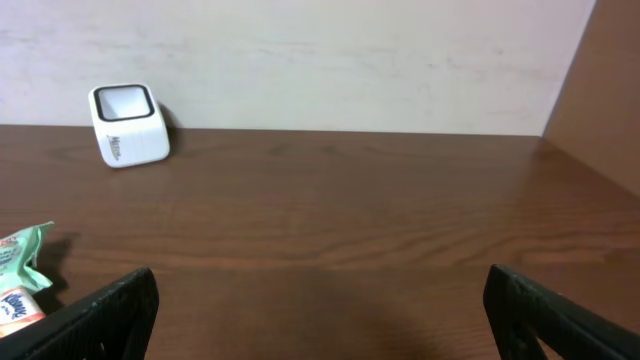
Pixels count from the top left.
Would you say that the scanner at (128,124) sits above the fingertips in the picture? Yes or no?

Yes

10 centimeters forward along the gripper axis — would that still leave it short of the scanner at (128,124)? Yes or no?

Yes

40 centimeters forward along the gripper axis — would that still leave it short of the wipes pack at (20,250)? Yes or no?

No

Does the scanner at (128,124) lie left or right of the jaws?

Left

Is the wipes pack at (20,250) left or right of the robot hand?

Left

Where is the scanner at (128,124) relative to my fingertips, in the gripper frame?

26.2 centimeters left / 4.5 centimeters down / 36.0 centimeters forward

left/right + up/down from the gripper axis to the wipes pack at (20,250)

25.3 centimeters left / 9.8 centimeters down

